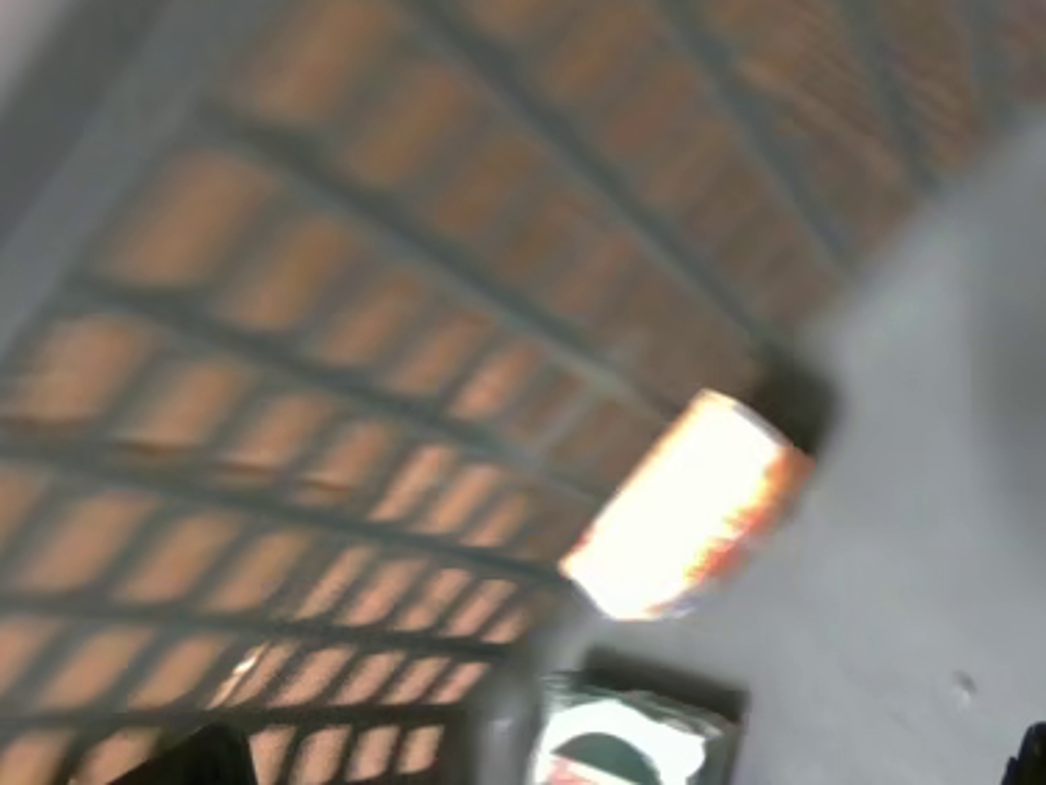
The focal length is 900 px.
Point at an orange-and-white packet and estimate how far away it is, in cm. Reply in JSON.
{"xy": [711, 486], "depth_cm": 27.1}
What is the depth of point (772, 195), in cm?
24.3
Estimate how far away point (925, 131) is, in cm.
26.5
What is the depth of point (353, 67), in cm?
15.1
